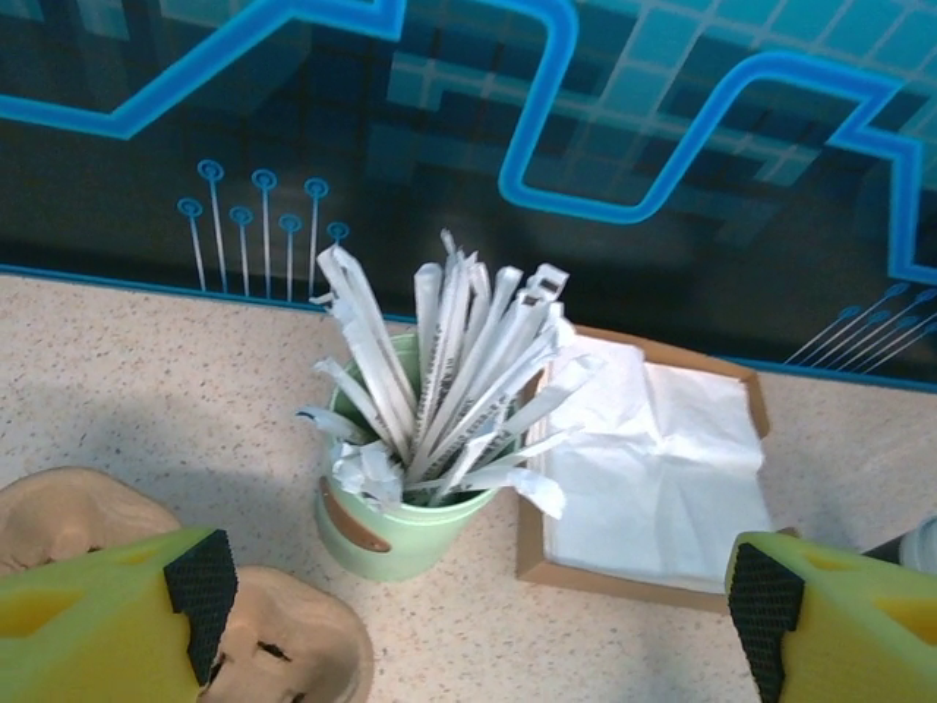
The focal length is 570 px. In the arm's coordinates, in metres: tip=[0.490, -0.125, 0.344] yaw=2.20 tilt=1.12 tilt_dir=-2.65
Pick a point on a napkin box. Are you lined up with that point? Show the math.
Napkin box: pixel (535, 570)
Going straight down, the gripper lands at: (339, 692)
Offset right in the image ≈ 0.128 m
Offset up in the image ≈ 0.084 m
Image right, in the arm's axes = (cos(yaw), sin(yaw)) = (cos(2.20), sin(2.20)) = (-0.589, 0.808)
Image up, in the arm's axes = (-sin(yaw), cos(yaw)) = (-0.808, -0.589)
Move = offset right · image right + offset up · image up = 0.128 · (-0.589, 0.808) + 0.084 · (-0.808, -0.589) = (-0.143, 0.054) m
New position = tip + move = (0.490, -0.125) + (-0.143, 0.054) = (0.347, -0.071) m
Distance to move = √((-0.143)² + 0.054²) = 0.153 m
Lined up (within 0.02 m)? 0.153 ≥ 0.02, so no
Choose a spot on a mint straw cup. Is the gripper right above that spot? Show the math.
Mint straw cup: pixel (391, 545)
Going straight down, the gripper lands at: (339, 692)
Offset right in the image ≈ 0.018 m
Offset up in the image ≈ 0.074 m
Image right, in the arm's axes = (cos(yaw), sin(yaw)) = (cos(2.20), sin(2.20)) = (-0.589, 0.808)
Image up, in the arm's axes = (-sin(yaw), cos(yaw)) = (-0.808, -0.589)
Move = offset right · image right + offset up · image up = 0.018 · (-0.589, 0.808) + 0.074 · (-0.808, -0.589) = (-0.070, -0.029) m
New position = tip + move = (0.490, -0.125) + (-0.070, -0.029) = (0.420, -0.154) m
Distance to move = √((-0.070)² + (-0.029)²) = 0.076 m
Lined up (within 0.02 m)? 0.076 ≥ 0.02, so no
